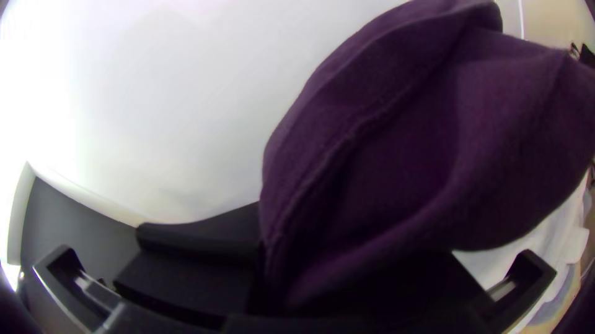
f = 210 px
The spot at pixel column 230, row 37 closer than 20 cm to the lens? No.
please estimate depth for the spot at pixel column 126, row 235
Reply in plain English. The scene depth at the spot at pixel column 126, row 235 is 118.1 cm.
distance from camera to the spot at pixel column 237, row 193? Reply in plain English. Along the camera's viewing axis, the spot at pixel column 237, row 193 is 74.6 cm out.
